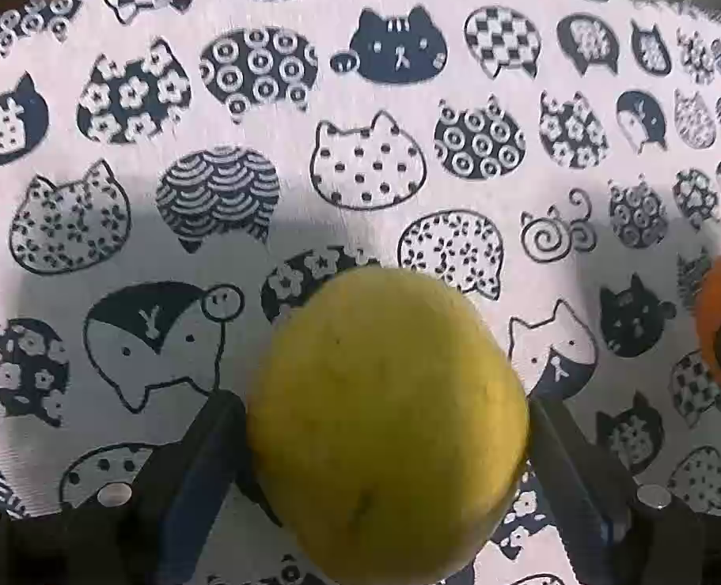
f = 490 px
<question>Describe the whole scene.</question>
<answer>A large, rounded yellow fruit sits between two dark gripper fingers near the bottom of the view. Beneath it is a white cloth printed with dark blue cat designs filled with patterns such as flowers, dots and checks. Part of an orange object is visible at the right edge.</answer>
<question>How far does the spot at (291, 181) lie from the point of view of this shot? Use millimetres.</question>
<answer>157</answer>
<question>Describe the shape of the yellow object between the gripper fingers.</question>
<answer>It is rounded, like a slightly uneven ball.</answer>
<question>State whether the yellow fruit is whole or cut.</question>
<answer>Whole</answer>
